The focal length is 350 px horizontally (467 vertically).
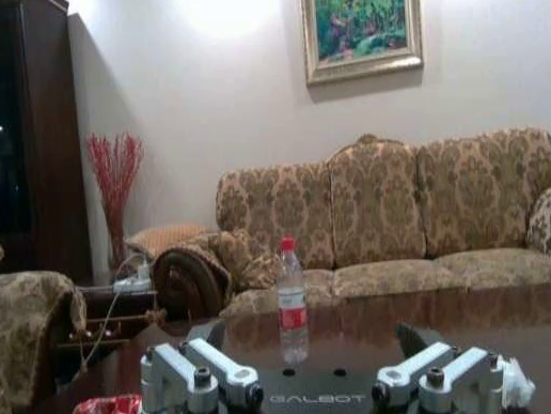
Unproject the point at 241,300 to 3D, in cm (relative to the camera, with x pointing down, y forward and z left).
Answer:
(31.9, 159.0, 15.2)

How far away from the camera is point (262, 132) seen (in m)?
2.45

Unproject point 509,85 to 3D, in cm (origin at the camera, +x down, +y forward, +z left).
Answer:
(-58.0, 214.1, -148.9)

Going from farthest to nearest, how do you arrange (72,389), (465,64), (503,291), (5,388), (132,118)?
(132,118), (465,64), (5,388), (503,291), (72,389)

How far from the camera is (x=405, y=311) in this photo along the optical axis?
92.0cm

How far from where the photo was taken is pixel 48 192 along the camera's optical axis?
7.832 ft

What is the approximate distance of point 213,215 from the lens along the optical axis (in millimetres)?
2527

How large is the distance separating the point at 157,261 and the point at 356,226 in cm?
109.3

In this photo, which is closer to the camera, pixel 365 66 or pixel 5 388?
pixel 5 388

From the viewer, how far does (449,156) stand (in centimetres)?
193.8

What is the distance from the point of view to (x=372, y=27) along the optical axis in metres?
2.30

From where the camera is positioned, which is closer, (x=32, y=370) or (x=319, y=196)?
(x=32, y=370)

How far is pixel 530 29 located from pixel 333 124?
50.78 inches

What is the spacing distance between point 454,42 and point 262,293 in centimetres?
174.5

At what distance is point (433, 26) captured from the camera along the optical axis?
2.22 meters

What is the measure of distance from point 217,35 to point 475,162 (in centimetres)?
179.4

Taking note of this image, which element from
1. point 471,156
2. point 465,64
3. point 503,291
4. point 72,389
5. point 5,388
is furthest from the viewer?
point 465,64

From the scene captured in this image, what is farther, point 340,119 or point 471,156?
point 340,119

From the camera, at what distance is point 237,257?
68.84 inches

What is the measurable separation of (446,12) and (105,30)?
7.951 ft

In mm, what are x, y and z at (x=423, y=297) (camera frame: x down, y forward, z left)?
(203, 1012, -442)

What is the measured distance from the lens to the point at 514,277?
1325mm

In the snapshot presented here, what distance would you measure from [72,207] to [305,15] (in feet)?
6.43
